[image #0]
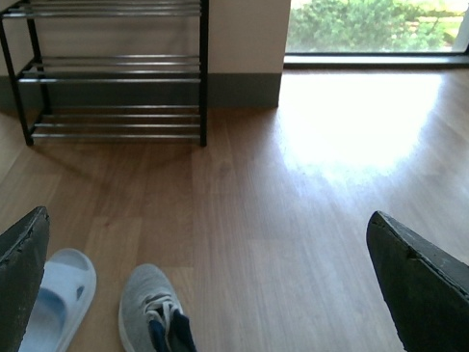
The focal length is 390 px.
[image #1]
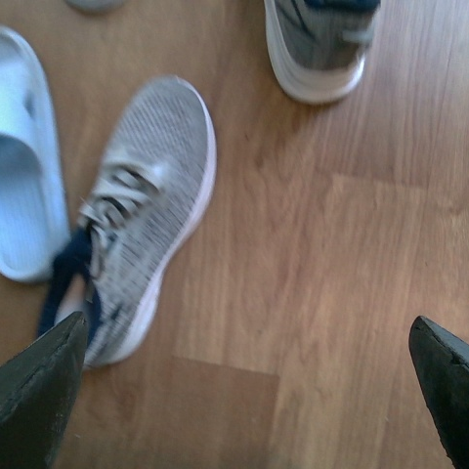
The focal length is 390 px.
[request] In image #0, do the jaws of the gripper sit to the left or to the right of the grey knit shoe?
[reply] right
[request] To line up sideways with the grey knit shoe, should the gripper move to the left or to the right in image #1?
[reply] right
